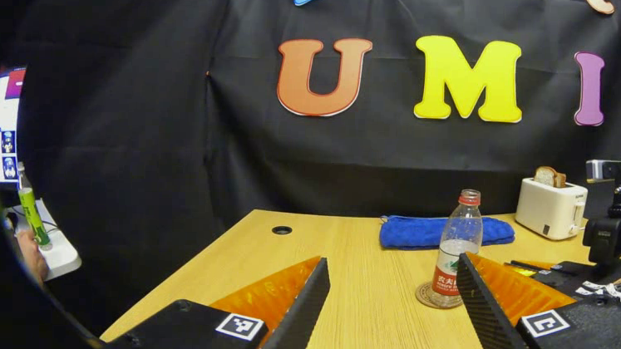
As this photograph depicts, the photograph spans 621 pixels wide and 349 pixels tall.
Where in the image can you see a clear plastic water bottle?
(456, 249)

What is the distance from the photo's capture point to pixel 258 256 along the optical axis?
530mm

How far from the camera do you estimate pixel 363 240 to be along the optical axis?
59.9 centimetres

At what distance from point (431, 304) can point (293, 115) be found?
66.1 centimetres

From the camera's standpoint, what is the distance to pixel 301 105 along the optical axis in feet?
2.54

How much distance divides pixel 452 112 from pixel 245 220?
68.0 cm

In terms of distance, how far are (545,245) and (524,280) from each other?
561mm

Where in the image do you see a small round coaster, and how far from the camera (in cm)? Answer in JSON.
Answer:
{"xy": [433, 299], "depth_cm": 33.2}

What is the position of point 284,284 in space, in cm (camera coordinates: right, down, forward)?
(-1.7, 6.3, 12.5)

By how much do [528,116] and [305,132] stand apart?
0.68 m

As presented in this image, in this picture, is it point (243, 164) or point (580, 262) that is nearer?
point (580, 262)

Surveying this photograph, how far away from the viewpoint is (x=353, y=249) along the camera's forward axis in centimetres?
55.6

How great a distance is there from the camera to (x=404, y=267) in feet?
1.51

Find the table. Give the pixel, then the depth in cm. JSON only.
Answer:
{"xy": [373, 336], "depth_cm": 28.3}

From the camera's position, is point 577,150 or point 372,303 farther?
point 577,150

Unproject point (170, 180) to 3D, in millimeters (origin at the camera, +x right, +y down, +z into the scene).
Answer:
(-439, 32, 742)

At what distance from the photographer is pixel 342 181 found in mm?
763

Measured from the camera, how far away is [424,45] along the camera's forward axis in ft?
2.12

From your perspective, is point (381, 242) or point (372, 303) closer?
point (372, 303)

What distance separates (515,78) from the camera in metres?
0.56
